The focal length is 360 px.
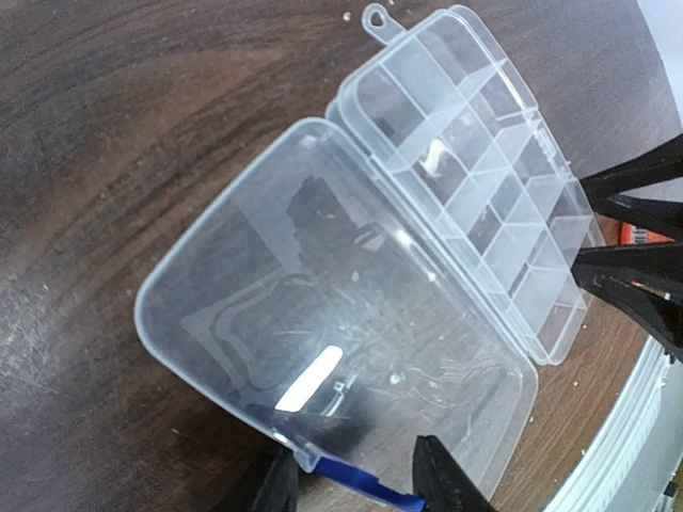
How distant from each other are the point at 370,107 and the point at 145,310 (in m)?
0.083

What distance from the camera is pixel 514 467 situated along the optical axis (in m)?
0.146

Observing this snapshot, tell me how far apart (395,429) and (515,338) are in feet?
0.191

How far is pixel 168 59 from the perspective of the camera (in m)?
0.076

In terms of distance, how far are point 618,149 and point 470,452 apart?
209 mm

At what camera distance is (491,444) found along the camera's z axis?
134mm

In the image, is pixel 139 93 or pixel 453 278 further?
pixel 453 278

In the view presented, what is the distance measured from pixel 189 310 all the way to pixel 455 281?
0.274 feet

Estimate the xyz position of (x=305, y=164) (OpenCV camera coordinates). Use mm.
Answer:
(-12, -28, 94)

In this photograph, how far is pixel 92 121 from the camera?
0.225 feet

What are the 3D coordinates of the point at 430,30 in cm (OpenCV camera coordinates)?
(2.9, -8.6, 11.0)

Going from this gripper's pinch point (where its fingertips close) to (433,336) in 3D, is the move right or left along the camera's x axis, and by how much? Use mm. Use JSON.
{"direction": "right", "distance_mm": 26}

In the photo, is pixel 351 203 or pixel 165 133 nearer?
pixel 165 133

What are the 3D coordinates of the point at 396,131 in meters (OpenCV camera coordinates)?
(0.014, -0.041, 0.104)

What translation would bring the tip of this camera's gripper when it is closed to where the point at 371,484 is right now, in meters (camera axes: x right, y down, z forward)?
(0.005, 0.006, -0.008)

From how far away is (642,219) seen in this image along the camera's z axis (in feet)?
0.434

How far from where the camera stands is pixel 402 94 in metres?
0.104

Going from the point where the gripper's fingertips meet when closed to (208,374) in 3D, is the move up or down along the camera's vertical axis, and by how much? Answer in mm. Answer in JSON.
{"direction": "up", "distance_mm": 25}

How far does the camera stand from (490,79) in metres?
0.122

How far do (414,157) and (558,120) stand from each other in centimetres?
10.3

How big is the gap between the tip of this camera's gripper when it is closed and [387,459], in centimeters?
2.4

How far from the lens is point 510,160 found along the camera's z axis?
4.88 inches

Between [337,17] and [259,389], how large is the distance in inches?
4.52

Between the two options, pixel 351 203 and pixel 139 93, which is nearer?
pixel 139 93

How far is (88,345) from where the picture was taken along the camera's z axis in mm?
71
